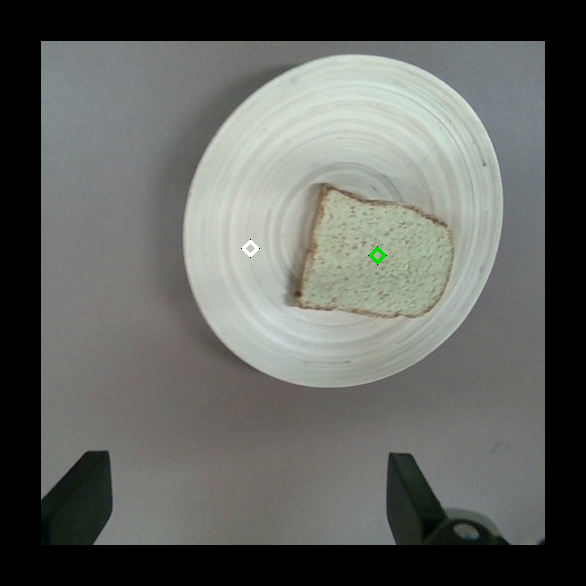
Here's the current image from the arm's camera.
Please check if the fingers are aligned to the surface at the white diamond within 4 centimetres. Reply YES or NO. NO
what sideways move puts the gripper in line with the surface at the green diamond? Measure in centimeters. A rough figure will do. right 10
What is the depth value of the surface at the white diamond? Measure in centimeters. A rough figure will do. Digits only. 44
